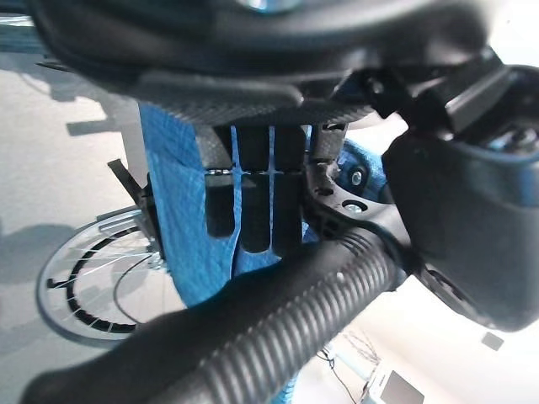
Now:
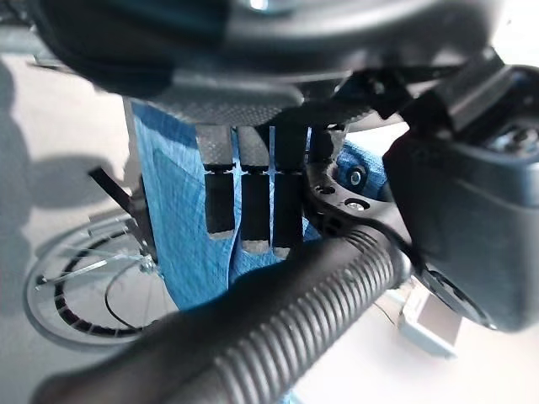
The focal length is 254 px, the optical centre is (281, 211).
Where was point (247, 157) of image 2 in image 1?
moved
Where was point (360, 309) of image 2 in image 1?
on the gripper
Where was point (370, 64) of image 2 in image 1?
on the gripper
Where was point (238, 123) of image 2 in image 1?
on the gripper
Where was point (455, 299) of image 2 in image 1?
on the gripper
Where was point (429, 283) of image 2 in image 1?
on the gripper
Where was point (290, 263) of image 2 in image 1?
on the gripper
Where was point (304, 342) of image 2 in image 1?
on the gripper
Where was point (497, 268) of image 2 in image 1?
on the gripper
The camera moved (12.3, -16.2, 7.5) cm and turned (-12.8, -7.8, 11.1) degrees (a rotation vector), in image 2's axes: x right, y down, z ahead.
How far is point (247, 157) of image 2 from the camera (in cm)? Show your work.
Match in image 1: it moved, so can't triangulate
Depth ≈ 12.5 cm
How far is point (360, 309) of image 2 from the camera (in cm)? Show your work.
Match in image 1: it moves with the camera, so can't triangulate
Depth ≈ 6.5 cm
